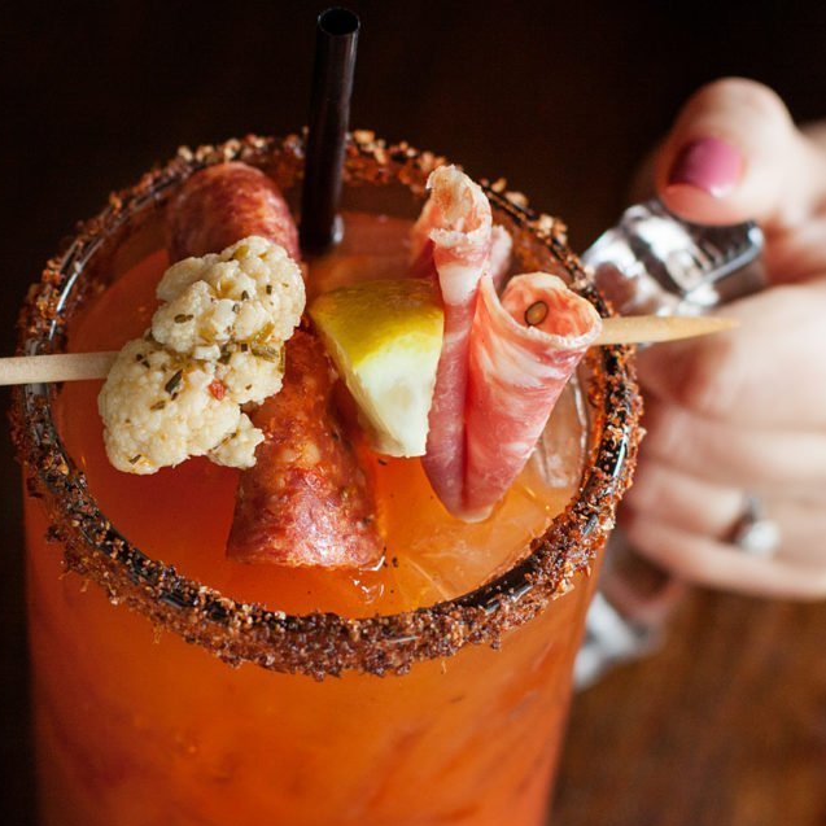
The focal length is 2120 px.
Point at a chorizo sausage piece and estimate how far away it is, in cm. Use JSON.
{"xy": [304, 477], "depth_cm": 33.9}
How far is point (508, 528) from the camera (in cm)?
36.0
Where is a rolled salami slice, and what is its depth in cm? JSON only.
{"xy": [459, 288], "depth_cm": 33.0}
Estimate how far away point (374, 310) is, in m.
0.33
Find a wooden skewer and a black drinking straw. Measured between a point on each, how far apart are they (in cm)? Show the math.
Wooden skewer: pixel (105, 358), depth ≈ 33.4 cm
Black drinking straw: pixel (327, 129), depth ≈ 35.4 cm
Offset in the image plane ≈ 5.2 cm
Depth offset = 35.4 − 33.4 = 2.0 cm
Straight-line distance = √(offset in the image plane² + depth offset²) = √(5.2² + 2.0²) = 5.6 cm
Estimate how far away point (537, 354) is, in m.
0.33
